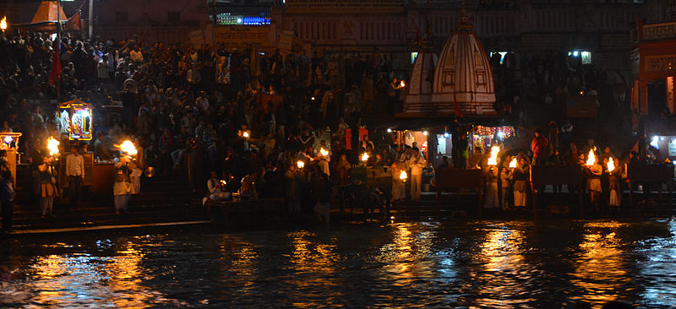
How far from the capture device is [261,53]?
3828 cm

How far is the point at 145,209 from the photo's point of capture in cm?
2373

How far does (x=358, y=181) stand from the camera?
25.4 metres

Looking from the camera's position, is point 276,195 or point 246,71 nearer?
point 276,195

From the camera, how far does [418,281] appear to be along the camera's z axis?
14414 mm

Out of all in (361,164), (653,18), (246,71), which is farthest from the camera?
(653,18)

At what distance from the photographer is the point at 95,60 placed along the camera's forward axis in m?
33.3

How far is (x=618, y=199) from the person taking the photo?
26.0m

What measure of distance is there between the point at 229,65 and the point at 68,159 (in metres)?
11.3

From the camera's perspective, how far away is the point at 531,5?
42875 millimetres

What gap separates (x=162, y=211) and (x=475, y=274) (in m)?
10.8

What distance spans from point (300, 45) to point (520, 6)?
34.1 feet

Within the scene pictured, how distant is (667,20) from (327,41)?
1475 centimetres

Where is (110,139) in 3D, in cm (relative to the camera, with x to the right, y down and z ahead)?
(-630, -41, 2688)

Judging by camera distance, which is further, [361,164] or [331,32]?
[331,32]

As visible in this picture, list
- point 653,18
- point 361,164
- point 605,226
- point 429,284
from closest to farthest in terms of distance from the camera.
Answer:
point 429,284 → point 605,226 → point 361,164 → point 653,18

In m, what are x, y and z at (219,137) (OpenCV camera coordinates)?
(-3.42, -0.50, 27.94)

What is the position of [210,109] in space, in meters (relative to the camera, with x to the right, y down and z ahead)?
(-3.91, -1.39, 29.88)

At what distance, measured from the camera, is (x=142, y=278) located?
1488 centimetres

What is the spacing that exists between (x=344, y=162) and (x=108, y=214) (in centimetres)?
660

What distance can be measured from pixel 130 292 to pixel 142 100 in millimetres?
16471

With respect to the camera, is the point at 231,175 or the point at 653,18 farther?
the point at 653,18

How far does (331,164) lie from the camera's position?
2716 centimetres
